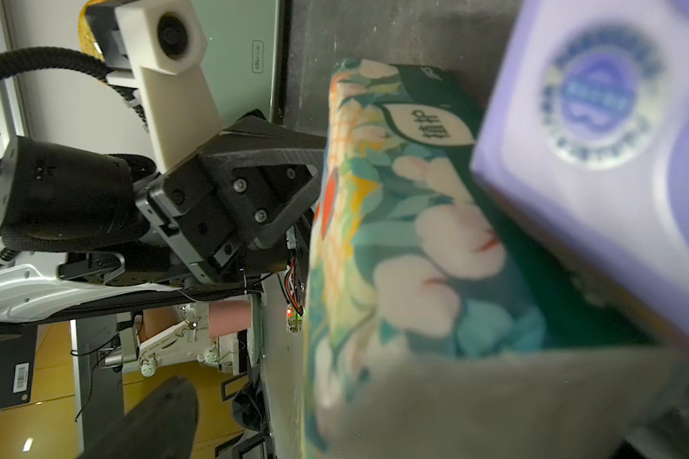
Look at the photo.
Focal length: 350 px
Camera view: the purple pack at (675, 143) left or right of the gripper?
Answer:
right
